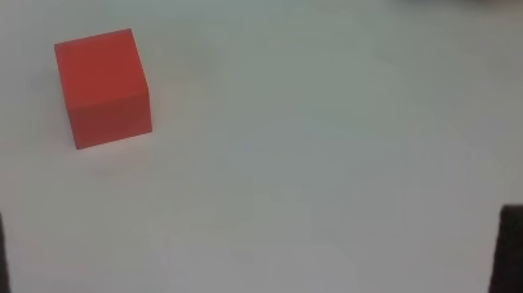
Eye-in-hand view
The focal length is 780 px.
The red block at <101, 67> sits 0.27 m from the gripper's fingertips.
